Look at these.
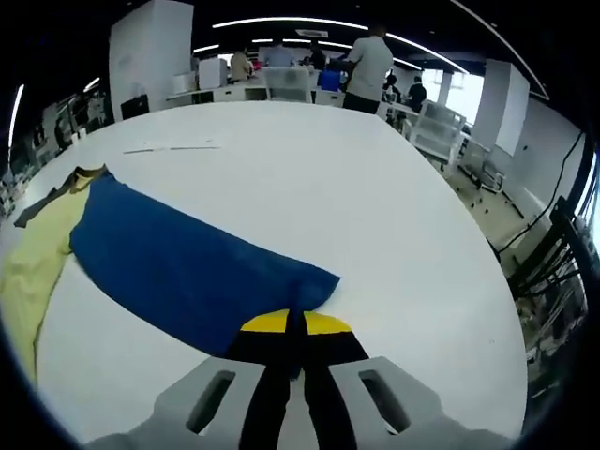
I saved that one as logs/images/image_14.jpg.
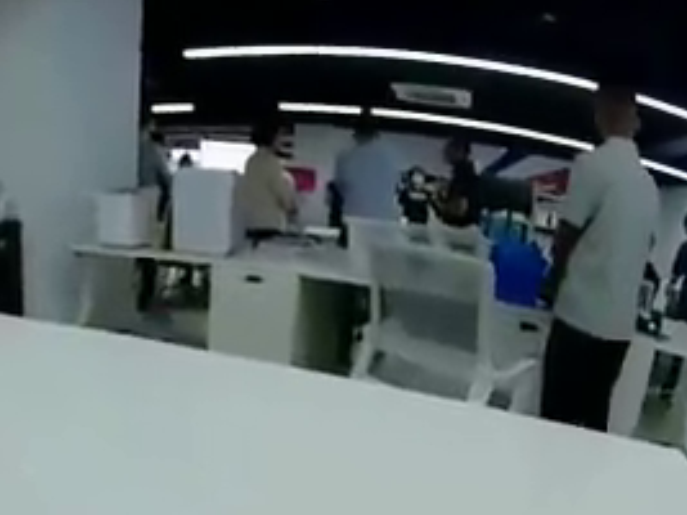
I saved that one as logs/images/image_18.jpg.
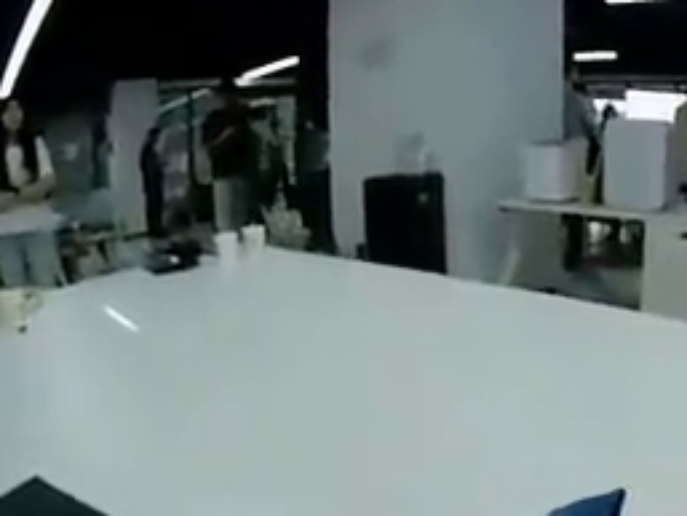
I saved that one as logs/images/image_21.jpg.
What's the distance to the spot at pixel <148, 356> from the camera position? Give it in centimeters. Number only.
90.3
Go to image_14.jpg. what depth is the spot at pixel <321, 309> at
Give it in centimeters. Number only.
12.4
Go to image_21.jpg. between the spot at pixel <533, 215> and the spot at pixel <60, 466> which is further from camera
spot at pixel <533, 215>
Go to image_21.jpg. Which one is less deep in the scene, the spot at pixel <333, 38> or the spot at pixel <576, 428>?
spot at pixel <576, 428>
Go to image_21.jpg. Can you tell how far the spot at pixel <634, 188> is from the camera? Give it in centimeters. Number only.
210.5
